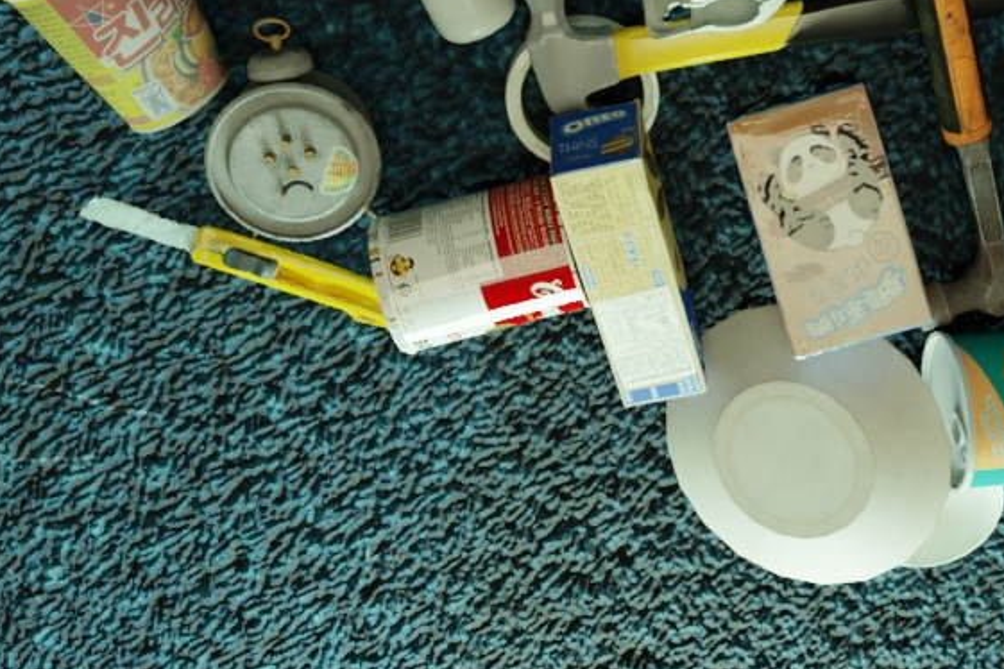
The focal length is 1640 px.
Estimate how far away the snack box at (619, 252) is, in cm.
98.8
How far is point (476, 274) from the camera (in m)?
0.958
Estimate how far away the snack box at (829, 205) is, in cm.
99.7
